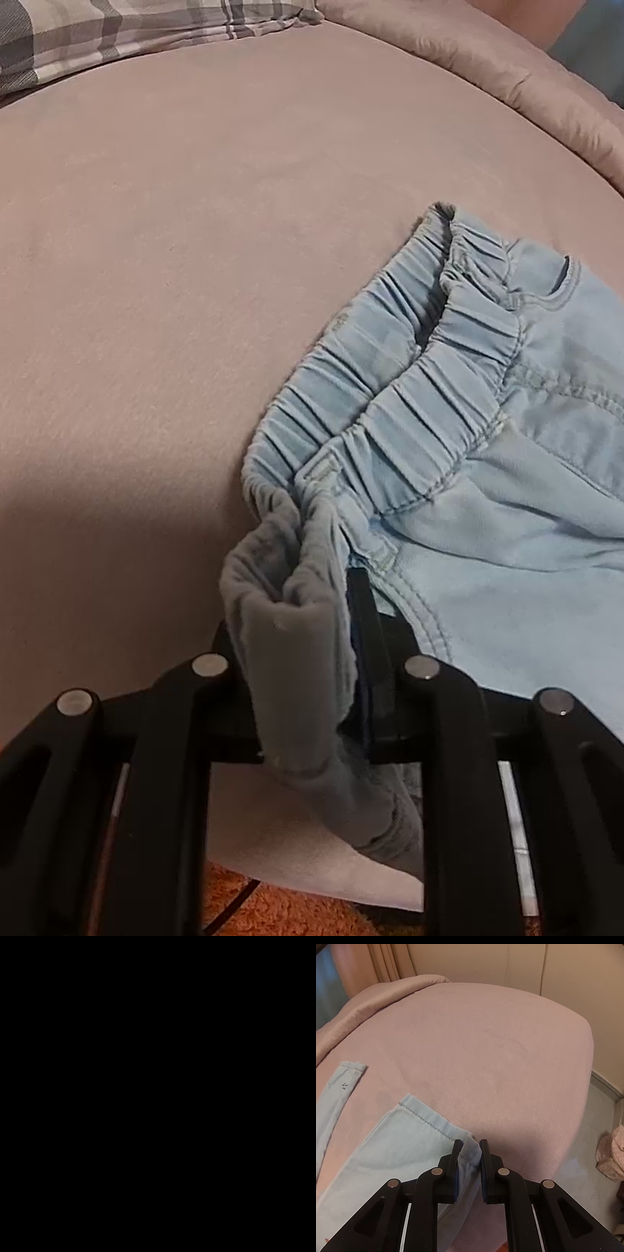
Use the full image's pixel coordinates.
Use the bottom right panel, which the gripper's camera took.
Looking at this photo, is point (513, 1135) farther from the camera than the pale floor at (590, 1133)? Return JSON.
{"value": false}
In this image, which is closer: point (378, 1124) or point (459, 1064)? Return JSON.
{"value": "point (378, 1124)"}
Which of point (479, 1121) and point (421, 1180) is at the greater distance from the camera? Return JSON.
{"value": "point (479, 1121)"}
